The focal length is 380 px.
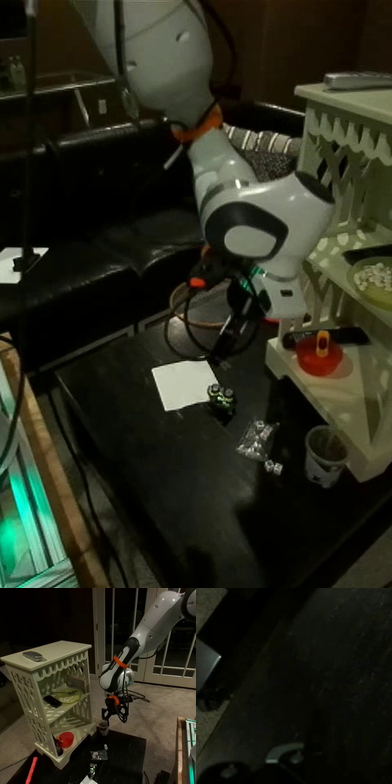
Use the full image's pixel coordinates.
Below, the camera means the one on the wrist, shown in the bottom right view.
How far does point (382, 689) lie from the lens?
1.664ft

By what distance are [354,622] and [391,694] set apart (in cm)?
11.2

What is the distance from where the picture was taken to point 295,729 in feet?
1.759

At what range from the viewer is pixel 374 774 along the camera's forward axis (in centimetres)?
50.8

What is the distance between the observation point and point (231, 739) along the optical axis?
558 millimetres

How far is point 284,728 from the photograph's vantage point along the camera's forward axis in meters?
0.540

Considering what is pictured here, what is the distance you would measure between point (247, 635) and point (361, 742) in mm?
634

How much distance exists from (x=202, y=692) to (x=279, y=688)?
0.403 metres

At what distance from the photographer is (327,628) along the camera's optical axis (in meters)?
0.524

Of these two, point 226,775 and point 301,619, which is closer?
point 226,775

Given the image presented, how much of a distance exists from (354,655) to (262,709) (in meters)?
0.148

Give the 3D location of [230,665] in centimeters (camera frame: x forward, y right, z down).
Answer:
(107.1, -16.5, -5.4)

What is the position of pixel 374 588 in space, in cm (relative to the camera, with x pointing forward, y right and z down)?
(50.9, 10.9, -13.4)

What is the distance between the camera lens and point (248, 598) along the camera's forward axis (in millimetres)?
774

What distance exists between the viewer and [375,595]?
509mm

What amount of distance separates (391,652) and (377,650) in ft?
0.063

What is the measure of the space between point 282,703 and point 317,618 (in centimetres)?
12.8

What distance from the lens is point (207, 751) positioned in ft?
1.867

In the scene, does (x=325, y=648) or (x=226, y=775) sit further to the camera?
(x=325, y=648)

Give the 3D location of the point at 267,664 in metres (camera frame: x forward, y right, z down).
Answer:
(0.543, -0.035, -0.030)
